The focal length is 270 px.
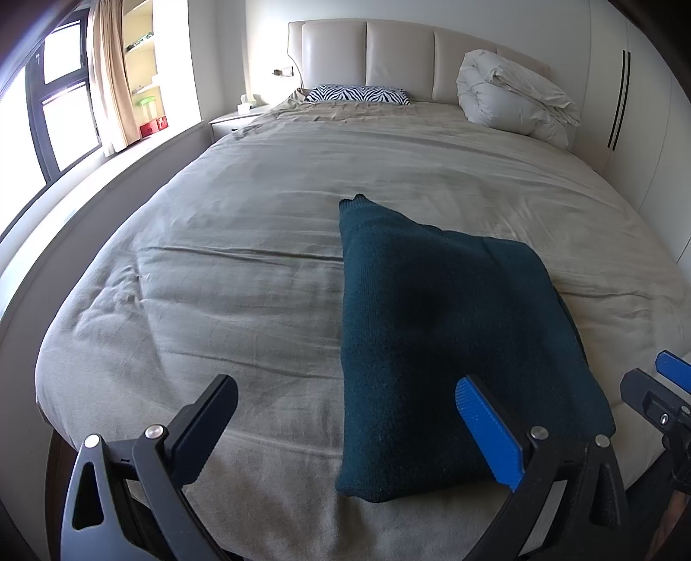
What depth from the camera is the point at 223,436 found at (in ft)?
0.526

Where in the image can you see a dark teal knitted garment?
(436, 345)

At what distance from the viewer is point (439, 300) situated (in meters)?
0.184

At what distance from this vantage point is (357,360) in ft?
0.504

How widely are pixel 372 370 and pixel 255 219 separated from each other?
0.279 metres

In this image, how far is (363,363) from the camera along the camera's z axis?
0.151m

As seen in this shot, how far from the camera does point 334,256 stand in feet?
0.951

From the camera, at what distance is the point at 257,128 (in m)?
0.743

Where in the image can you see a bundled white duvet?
[513,95]

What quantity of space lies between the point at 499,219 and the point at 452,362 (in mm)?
326

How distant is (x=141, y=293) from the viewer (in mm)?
248

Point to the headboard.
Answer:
(388,56)

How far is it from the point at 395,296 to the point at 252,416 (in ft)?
0.448

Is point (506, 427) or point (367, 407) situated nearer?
point (506, 427)

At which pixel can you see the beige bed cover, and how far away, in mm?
(224, 276), 266 mm

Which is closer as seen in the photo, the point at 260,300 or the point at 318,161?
the point at 260,300

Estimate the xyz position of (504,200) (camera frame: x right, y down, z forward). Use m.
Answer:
(0.306, -0.188, 0.420)

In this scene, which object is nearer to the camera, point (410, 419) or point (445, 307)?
point (410, 419)

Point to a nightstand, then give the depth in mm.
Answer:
(238, 116), 1425 mm

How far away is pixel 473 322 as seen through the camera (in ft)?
0.585

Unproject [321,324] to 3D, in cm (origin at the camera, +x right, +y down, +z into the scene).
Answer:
(-2.2, 2.4, 23.2)

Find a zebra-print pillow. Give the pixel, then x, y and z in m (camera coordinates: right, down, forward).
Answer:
(358, 93), at (0.077, -1.263, 1.283)

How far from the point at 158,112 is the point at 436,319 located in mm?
2909
